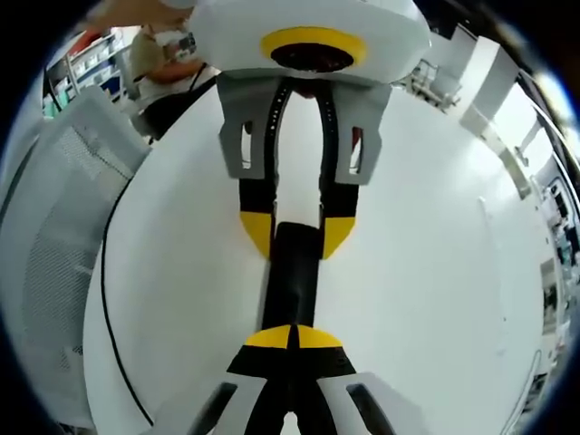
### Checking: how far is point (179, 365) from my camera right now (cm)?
11.2 cm

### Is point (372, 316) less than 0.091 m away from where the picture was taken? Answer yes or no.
No

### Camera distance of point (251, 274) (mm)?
153 mm

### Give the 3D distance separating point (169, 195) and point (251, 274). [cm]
12.7 cm

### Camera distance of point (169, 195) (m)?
0.177 m

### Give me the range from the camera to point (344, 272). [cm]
16.0 cm

